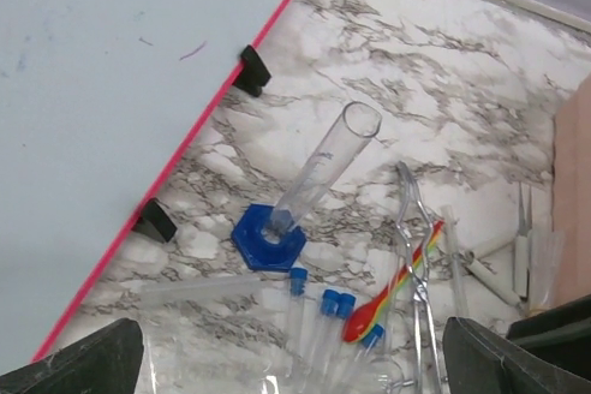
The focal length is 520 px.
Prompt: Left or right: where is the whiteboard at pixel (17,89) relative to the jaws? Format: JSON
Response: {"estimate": "left"}

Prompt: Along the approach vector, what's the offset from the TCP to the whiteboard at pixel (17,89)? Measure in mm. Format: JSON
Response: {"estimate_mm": 157}

